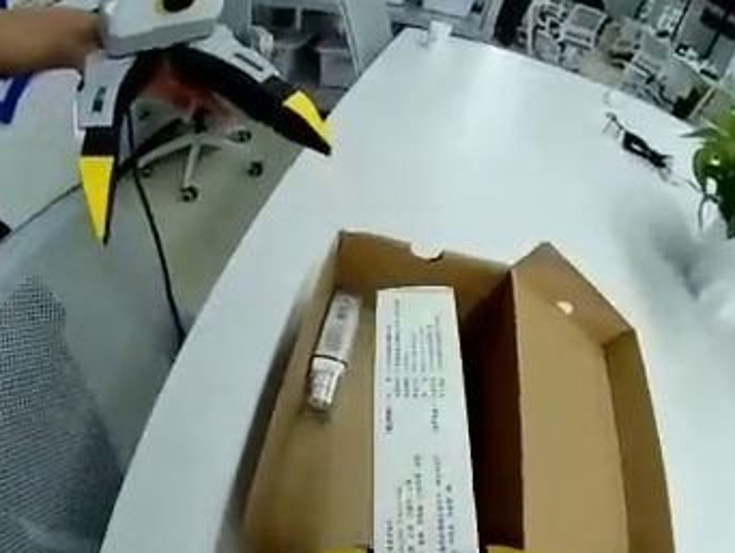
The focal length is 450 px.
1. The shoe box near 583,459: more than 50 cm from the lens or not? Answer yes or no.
No.
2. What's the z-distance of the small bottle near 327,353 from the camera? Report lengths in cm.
36.4 cm.
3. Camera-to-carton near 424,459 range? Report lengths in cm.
11.7 cm.
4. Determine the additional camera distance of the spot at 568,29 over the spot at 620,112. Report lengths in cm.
339.1 cm.
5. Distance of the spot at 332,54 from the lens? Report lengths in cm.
230.7 cm.
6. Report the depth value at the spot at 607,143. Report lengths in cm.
93.4 cm.
